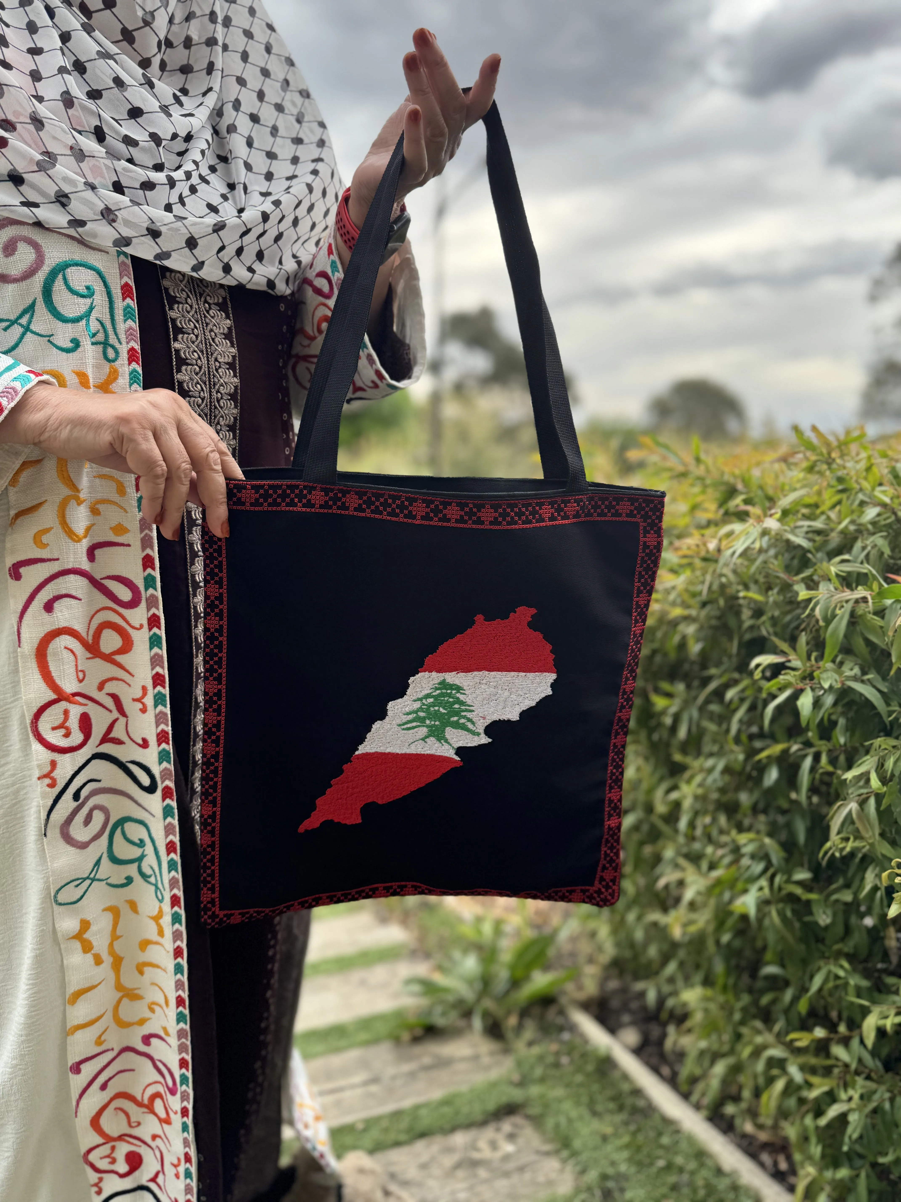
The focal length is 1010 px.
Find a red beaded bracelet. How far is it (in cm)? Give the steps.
Pixel: (347, 224)
Endpoints: (338, 232), (401, 202)
Span in the image = √((401 − 338)² + (232 − 202)²) = 70 px
Actual span ≈ 6.4 cm
Distance from the camera = focal length × actual span ÷ span in the image = 1010 × 6.4 ÷ 70 = 92.3 cm
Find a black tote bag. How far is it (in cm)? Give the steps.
Pixel: (423, 647)
Endpoints: (375, 893), (495, 112)
Span in the image = √((495 − 375)² + (893 − 112)²) = 790 px
Actual span ≈ 64.7 cm
Distance from the camera = focal length × actual span ÷ span in the image = 1010 × 64.7 ÷ 790 = 82.7 cm
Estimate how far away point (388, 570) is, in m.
0.791
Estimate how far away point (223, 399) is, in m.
0.880
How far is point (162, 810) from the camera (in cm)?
84.1
